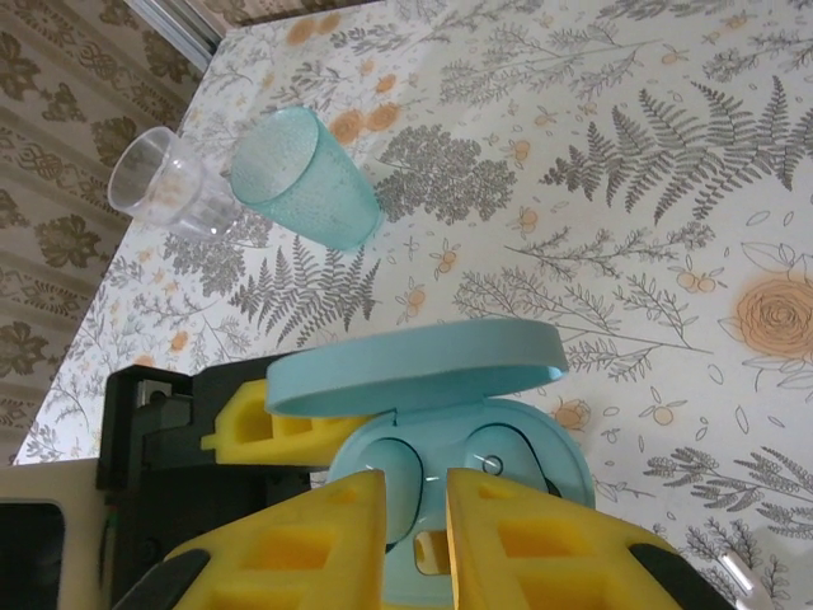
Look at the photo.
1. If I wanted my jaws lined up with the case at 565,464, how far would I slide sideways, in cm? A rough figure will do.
3 centimetres to the right
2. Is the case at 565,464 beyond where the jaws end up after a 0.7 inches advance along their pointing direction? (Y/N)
N
